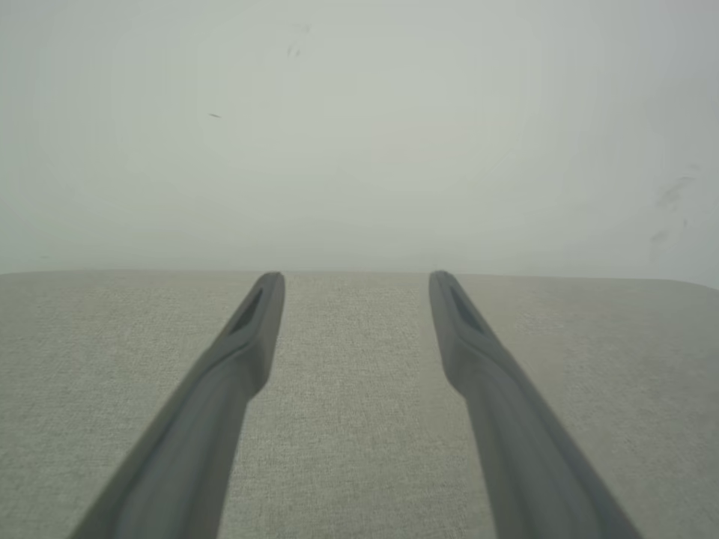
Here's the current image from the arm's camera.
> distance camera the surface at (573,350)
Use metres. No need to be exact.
0.35 m
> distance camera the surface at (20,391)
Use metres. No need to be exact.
0.25 m
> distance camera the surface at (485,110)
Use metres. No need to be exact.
0.55 m
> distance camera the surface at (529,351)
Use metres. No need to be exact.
0.34 m
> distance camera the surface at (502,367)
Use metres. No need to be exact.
0.07 m
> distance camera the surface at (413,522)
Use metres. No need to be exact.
0.20 m
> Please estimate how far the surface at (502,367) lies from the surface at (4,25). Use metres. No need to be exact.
0.66 m
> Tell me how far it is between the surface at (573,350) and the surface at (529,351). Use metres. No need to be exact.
0.05 m
